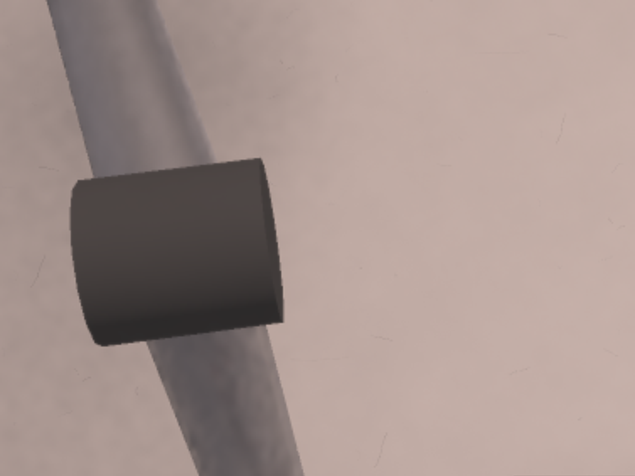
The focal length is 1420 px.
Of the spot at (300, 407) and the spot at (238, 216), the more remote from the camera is the spot at (300, 407).
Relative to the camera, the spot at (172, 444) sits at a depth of 994 mm.
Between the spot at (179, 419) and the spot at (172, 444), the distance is 480 mm.
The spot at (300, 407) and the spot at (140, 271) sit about 578 mm from each other.
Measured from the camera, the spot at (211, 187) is 437 mm away.
